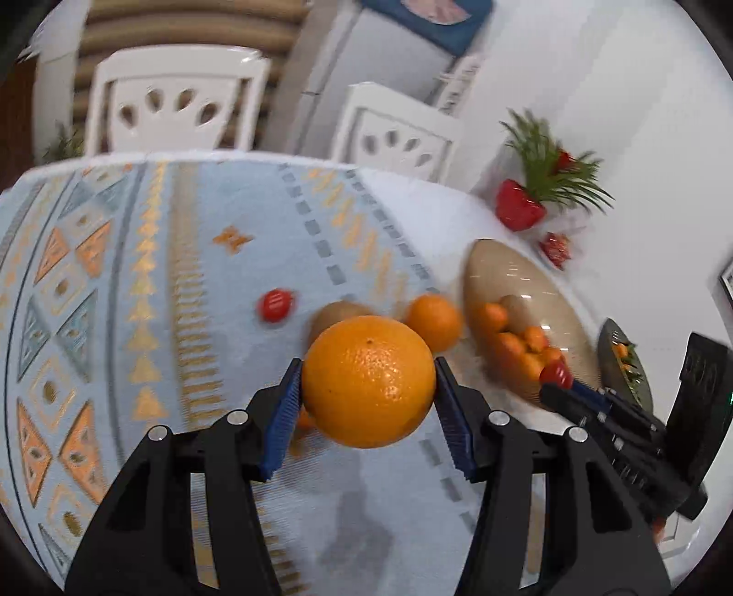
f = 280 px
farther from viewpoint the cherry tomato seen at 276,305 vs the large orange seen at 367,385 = The cherry tomato.
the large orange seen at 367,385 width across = 5.0 cm.
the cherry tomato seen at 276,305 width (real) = 2.7 cm.
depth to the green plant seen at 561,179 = 55.8 cm.
